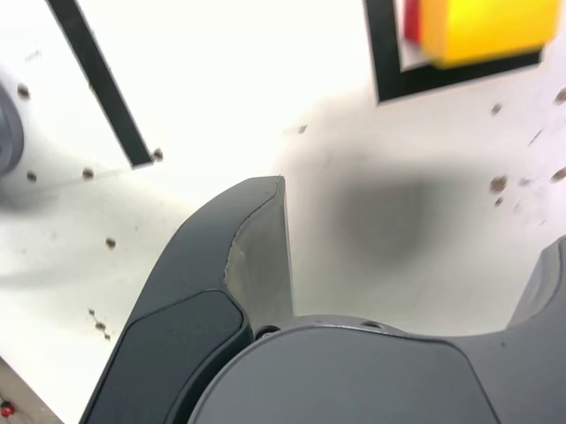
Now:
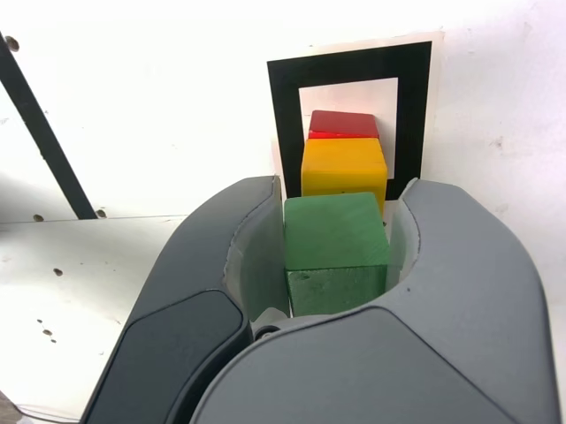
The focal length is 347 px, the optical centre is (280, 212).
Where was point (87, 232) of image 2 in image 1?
[142, 184]
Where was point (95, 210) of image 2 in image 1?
[151, 152]
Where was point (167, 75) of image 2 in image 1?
out of view
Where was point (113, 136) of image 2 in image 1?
[170, 46]
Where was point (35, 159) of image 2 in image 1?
[83, 95]
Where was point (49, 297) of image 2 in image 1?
[102, 278]
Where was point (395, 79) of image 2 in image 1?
out of view
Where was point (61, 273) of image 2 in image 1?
[114, 244]
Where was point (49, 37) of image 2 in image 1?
out of view
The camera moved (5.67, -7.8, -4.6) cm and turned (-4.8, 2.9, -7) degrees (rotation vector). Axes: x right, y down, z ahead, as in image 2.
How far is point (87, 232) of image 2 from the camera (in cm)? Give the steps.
In image 1: (142, 184)
Lens distortion: small
With the camera's turn undone = (142, 184) rotated by (4.8, -2.9, 7) degrees = (126, 135)
Shift in y = 135 - 232 = -97 px
Pixels from centre = 135 - 212 = -77 px
Depth = (focal length * move down - pixels from centre * move ahead) / shift = (347 * (-7.8) - (-77) * (-4.6)) / (-97) = (-2706.6 - 354.2) / (-97) = -3060.8 / (-97) = 31.6 cm
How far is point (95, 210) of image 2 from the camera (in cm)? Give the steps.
In image 1: (151, 152)
Lens distortion: small
With the camera's turn undone = (151, 152) rotated by (4.8, -2.9, 7) degrees = (138, 103)
Shift in y = 103 - 210 = -107 px
Pixels from centre = 103 - 212 = -109 px
Depth = (focal length * move down - pixels from centre * move ahead) / shift = (347 * (-7.8) - (-109) * (-4.6)) / (-107) = (-2706.6 - 501.4) / (-107) = -3208 / (-107) = 30.0 cm
